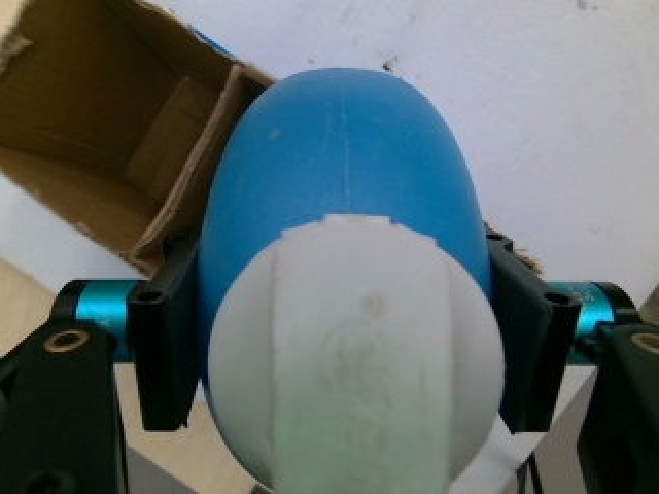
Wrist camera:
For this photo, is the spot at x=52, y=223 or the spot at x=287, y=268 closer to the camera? It's the spot at x=287, y=268.
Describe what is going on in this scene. A black gripper with teal parts has its two jaws on either side of a rounded blue and white object. An open cardboard box sits behind it on a white surface. Part of a light tan surface shows at the lower left.
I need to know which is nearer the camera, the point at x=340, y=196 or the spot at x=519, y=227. Looks like the point at x=340, y=196.
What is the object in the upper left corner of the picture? An open cardboard box
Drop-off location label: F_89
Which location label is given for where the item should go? F_89
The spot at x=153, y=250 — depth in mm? 189 mm from the camera.
